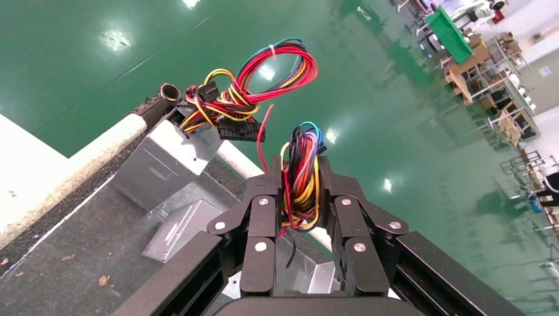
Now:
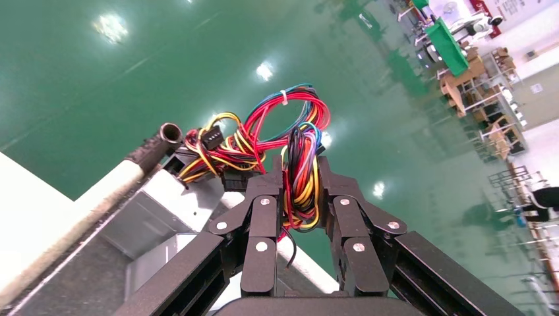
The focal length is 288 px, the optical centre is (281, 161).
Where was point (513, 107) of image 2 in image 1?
[521, 91]
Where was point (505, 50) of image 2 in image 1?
[509, 34]
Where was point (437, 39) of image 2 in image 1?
[438, 27]
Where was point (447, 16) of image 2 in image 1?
[448, 4]
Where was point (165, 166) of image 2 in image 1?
[168, 118]
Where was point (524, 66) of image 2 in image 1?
[530, 50]
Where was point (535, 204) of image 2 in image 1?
[550, 188]
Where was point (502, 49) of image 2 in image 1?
[507, 33]
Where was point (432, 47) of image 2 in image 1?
[433, 36]
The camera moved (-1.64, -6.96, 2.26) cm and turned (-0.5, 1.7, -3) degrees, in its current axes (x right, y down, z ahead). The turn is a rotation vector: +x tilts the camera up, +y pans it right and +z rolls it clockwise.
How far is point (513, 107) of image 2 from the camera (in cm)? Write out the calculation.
Same point in image 1: (521, 91)
Lens distortion: small
With the camera's turn undone = (521, 91) rotated by (0.5, -1.7, 3) degrees = (511, 102)
Parallax in y = 102 - 107 = -5 px, too small to triangulate
Estimated depth: about 499.6 cm
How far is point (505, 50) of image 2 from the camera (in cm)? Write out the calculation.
Same point in image 1: (509, 34)
Lens distortion: small
With the camera's turn undone = (509, 34) rotated by (0.5, -1.7, 3) degrees = (502, 46)
Parallax in y = 46 - 50 = -4 px, too small to triangulate
Estimated depth: about 491.0 cm
